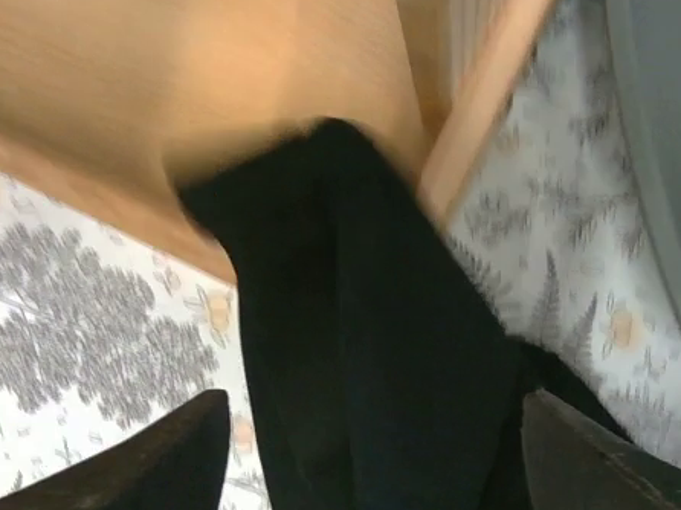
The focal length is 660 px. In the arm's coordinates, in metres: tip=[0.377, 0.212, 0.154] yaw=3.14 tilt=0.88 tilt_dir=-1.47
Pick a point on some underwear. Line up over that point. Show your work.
Underwear: pixel (382, 411)
Where the gripper would land: (410, 371)
Offset right in the image ~ -0.010 m
Offset up in the image ~ -0.015 m
Image right, in the arm's axes = (cos(yaw), sin(yaw)) = (cos(3.14), sin(3.14)) = (-1.000, 0.002)
Image up, in the arm's axes = (-sin(yaw), cos(yaw)) = (-0.002, -1.000)
Move = offset right * image right + offset up * image up = -0.010 * (-1.000, 0.002) + (-0.015) * (-0.002, -1.000) = (0.010, 0.015) m
Target = tip + move = (0.377, 0.212) + (0.010, 0.015) = (0.387, 0.227) m
Distance to move = sqrt(0.010**2 + 0.015**2) = 0.018 m
Lined up before the move (within 0.02 m)? 0.018 < 0.02, so yes
